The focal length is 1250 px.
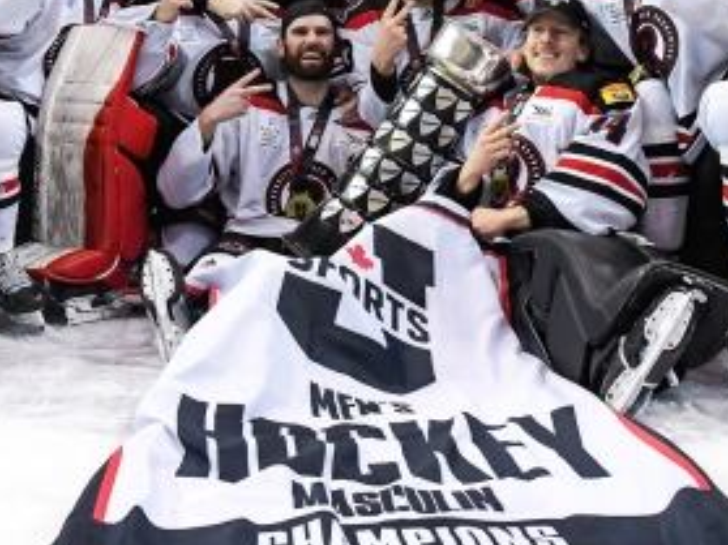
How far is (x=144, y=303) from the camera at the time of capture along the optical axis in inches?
134

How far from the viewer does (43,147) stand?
143 inches

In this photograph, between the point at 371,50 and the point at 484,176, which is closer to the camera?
the point at 484,176

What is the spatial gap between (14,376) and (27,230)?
37.5 inches

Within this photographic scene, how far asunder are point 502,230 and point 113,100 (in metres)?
1.32

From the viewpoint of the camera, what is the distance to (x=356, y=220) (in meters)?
3.32

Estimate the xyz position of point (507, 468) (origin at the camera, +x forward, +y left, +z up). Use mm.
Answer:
(2050, -236, -316)

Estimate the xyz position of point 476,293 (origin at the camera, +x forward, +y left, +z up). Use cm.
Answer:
(275, -25, -4)

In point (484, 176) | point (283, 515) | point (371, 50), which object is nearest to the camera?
point (283, 515)

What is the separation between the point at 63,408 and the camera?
2.60 meters

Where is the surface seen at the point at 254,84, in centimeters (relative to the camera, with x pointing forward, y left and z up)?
(375, 33, 57)

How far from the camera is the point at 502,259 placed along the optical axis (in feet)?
9.34

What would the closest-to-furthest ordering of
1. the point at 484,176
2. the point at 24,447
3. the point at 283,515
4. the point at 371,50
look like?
the point at 283,515
the point at 24,447
the point at 484,176
the point at 371,50

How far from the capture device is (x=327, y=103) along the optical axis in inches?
147

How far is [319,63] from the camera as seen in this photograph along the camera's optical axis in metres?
3.67

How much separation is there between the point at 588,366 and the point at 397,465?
0.62m

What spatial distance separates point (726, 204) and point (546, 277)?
1.78 feet

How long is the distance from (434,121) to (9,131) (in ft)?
3.83

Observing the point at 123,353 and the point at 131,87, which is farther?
the point at 131,87

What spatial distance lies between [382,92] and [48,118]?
37.9 inches

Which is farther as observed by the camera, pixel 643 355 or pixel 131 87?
pixel 131 87

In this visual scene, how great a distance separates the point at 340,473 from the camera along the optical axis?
6.68ft

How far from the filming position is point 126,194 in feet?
11.8
